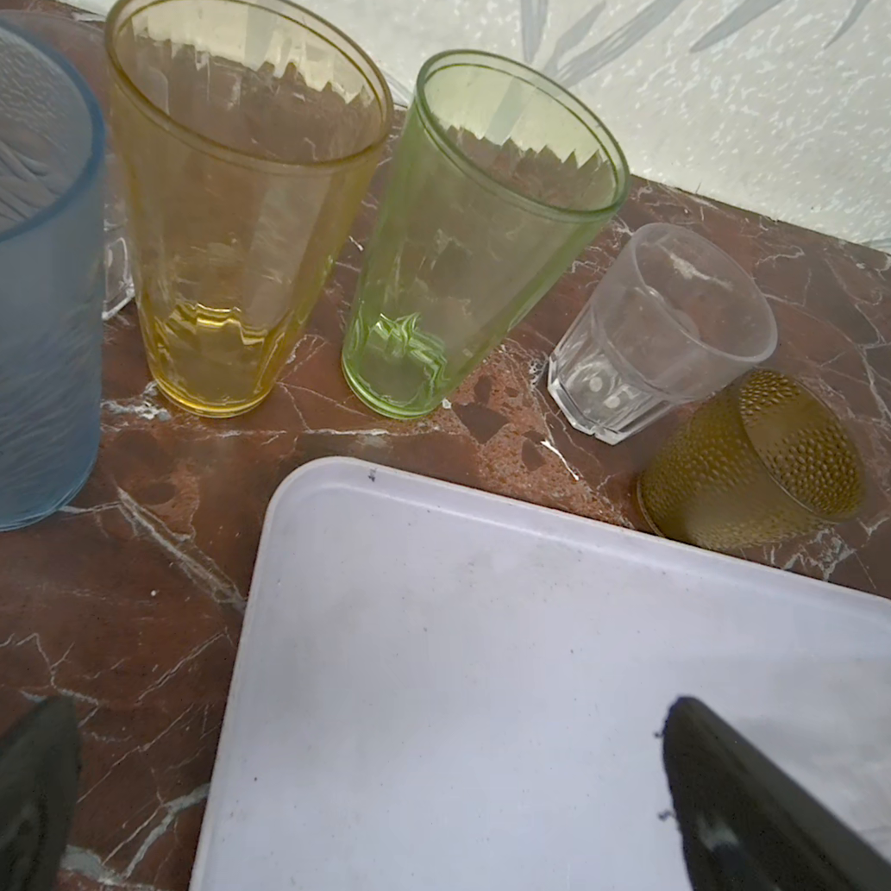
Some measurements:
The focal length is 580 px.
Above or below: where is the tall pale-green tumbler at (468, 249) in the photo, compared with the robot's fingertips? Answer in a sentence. In the photo, the tall pale-green tumbler at (468, 249) is above the robot's fingertips.
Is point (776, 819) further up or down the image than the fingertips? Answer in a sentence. Point (776, 819) is further down in the image.
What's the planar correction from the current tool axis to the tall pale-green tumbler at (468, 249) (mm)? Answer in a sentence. Lining the jaws up with the tall pale-green tumbler at (468, 249) requires a translation of 32 mm to the right and 41 mm up.
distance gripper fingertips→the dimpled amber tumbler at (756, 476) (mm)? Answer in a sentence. The straight-line distance between the gripper tips and the dimpled amber tumbler at (756, 476) is 229 mm.
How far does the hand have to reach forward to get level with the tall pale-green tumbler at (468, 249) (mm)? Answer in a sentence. The gripper's remaining advance to be level with the tall pale-green tumbler at (468, 249) is 140 mm.
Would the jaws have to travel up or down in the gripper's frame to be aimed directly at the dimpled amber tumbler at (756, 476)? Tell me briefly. The gripper should go down.
